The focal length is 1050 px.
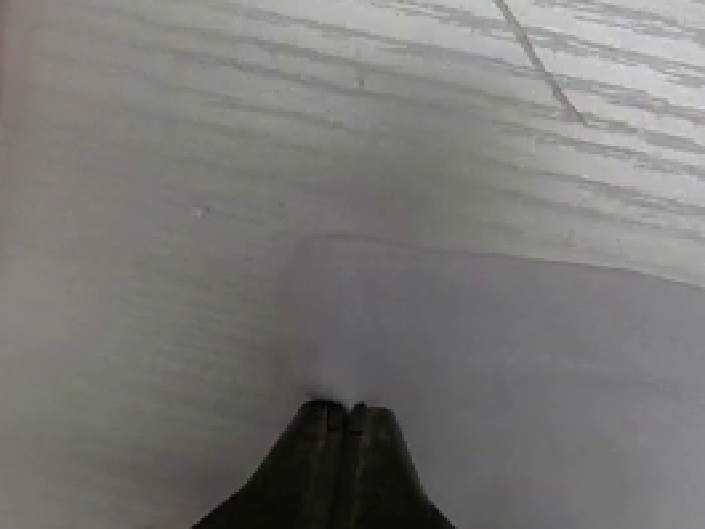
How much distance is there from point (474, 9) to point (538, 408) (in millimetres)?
58

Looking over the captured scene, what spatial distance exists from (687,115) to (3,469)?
0.114 m

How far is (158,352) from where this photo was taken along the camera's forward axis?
156mm

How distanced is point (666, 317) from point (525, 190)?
0.091 feet

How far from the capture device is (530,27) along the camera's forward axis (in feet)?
0.482

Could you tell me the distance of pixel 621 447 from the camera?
0.154 m

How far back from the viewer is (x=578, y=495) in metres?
0.155

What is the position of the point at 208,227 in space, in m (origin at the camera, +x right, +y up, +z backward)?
(-0.021, 0.005, -0.153)

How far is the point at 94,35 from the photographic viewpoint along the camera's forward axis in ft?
0.497

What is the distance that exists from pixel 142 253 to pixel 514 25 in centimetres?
6.3

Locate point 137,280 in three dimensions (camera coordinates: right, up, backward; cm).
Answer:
(-3.2, -0.2, -15.5)

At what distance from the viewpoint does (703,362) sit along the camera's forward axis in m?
0.151

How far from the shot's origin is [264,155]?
152 mm

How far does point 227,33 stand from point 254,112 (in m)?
0.012

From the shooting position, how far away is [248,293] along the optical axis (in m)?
0.154

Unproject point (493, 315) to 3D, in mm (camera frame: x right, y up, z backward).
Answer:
(21, -7, -153)

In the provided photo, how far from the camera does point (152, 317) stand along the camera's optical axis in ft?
0.511

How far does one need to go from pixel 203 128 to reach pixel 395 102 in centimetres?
2.8
